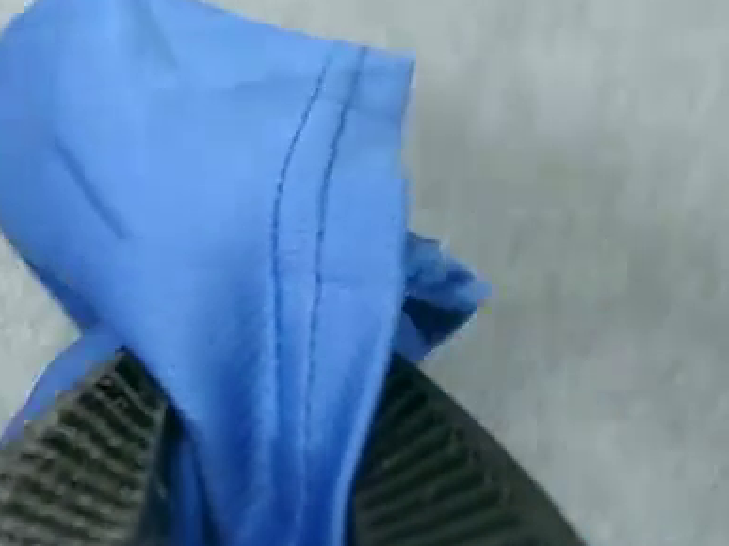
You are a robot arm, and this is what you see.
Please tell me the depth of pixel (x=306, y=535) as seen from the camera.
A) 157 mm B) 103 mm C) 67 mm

B

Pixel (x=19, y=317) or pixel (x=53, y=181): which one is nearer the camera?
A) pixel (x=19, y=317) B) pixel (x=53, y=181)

B

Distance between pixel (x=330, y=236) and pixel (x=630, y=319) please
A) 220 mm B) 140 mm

A

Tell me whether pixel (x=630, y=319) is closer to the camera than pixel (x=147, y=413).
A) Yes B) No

B

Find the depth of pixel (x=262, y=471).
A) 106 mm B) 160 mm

A

